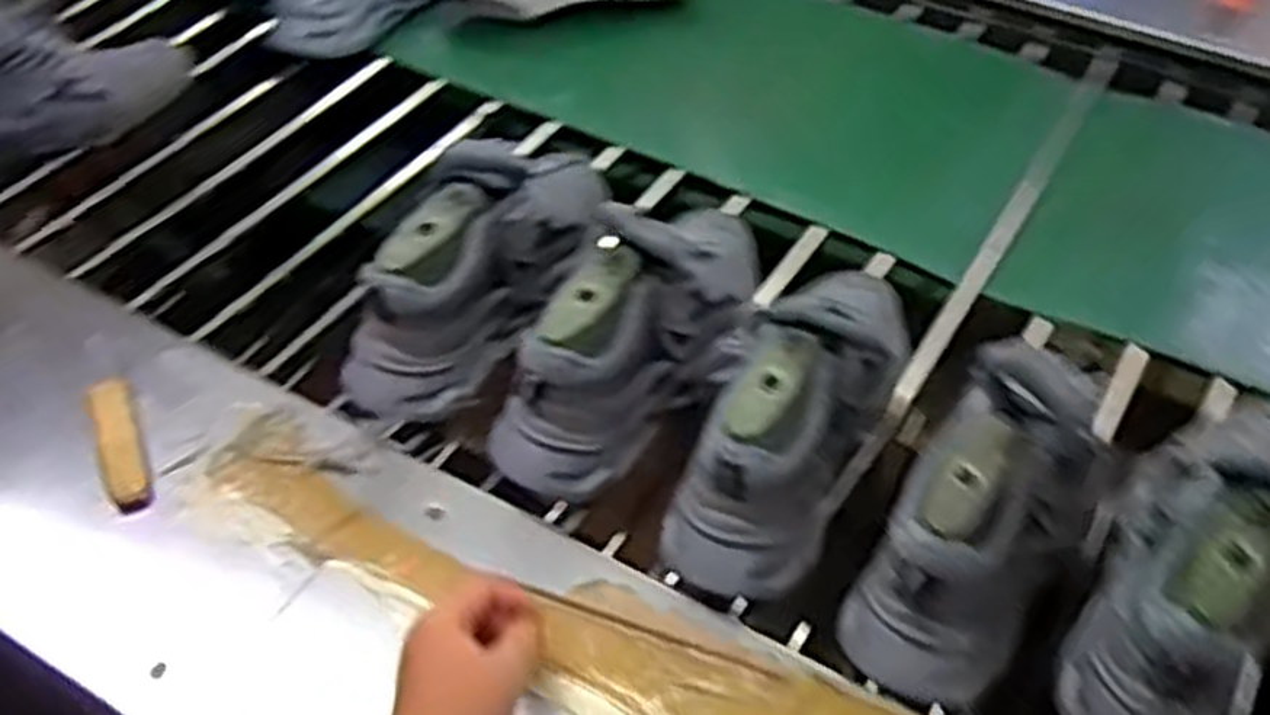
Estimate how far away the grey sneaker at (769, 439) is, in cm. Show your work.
Opposite edges: (860, 270), (712, 597)
Physical span across the line of sight ≈ 24.9 cm
Span in the image = √((860 - 712)² + (597 - 270)²) = 359 px
Focal length ≈ 1160 px
Distance = focal length × physical span / span in the image = 1160 × 24.9 / 359 = 80.5 cm
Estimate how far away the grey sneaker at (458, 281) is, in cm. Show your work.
Opposite edges: (550, 153), (361, 418)
Physical span across the line of sight ≈ 24.8 cm
Span in the image = √((550 - 361)² + (418 - 153)²) = 325 px
Distance = focal length × physical span / span in the image = 1160 × 24.8 / 325 = 88.5 cm
